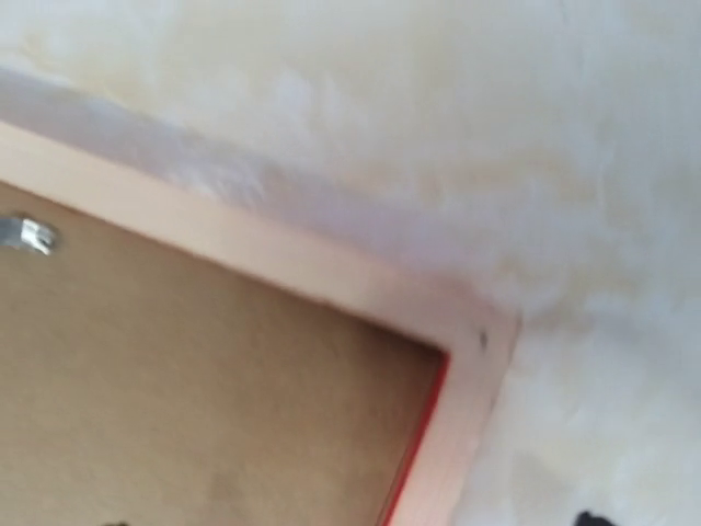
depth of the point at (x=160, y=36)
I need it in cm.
Around 16.0 centimeters.
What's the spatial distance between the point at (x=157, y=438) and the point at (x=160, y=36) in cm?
The distance is about 12.0 centimeters.
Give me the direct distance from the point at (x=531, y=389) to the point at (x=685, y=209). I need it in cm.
That's roughly 8.2 centimeters.
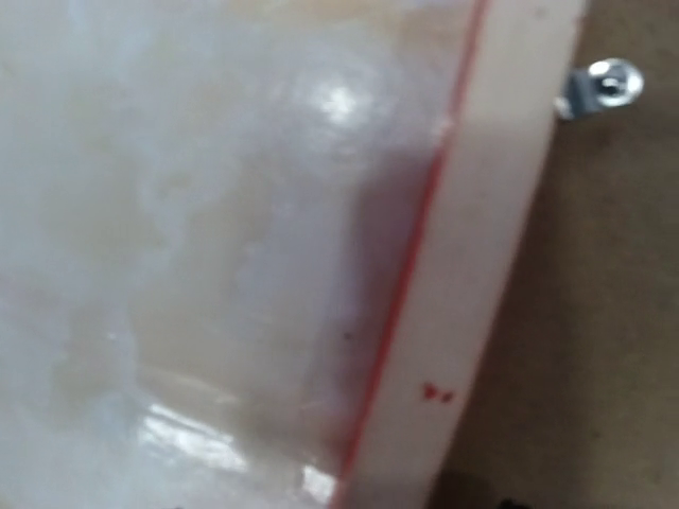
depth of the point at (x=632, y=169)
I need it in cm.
Around 8.8 centimeters.
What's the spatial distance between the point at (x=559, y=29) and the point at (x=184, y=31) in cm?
The distance is about 7.1 centimeters.
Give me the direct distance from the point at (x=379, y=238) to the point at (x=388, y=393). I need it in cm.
That's roughly 3.0 centimeters.
